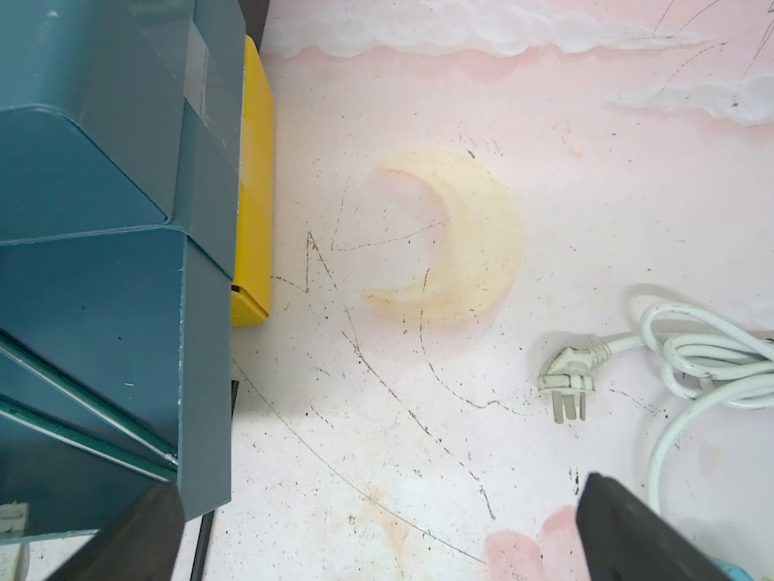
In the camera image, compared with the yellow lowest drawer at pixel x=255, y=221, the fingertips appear lower.
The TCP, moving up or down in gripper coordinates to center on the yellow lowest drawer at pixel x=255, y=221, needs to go 28 millimeters down.
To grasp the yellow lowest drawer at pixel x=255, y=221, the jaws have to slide left.
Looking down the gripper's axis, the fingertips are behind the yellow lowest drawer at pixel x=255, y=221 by 227 millimeters.
